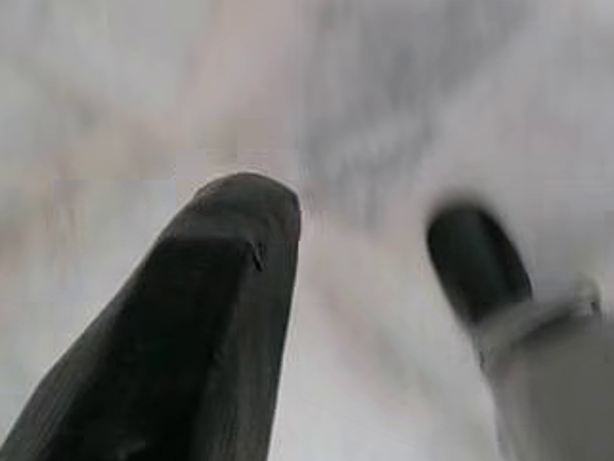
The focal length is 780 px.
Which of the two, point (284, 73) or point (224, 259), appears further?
point (284, 73)

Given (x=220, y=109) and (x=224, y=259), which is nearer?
(x=224, y=259)

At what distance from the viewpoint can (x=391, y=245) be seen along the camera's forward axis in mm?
667

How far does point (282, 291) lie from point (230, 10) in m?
0.613

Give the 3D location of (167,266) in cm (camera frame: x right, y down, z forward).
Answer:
(-1.2, 0.3, 7.3)

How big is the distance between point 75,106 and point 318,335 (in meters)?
0.293

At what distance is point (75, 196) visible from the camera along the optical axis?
715mm

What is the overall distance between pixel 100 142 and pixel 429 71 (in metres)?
0.295

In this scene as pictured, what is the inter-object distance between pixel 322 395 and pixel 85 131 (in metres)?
0.310

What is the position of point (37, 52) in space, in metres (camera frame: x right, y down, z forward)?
(-0.235, -0.159, 0.711)

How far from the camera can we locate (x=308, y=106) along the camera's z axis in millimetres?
668

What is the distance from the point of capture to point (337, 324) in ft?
2.237

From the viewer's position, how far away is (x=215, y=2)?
67.4 cm

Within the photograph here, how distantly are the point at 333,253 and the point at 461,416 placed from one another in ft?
0.581

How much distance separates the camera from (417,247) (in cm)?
66.4

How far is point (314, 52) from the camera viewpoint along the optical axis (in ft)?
2.173

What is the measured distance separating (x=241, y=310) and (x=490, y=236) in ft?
1.916

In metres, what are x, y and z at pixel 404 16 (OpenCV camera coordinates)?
(0.083, -0.184, 0.645)

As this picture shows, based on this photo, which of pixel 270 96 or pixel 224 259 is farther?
pixel 270 96

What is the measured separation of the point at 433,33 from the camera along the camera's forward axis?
0.642m

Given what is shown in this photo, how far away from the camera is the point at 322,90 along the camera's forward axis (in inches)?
26.16
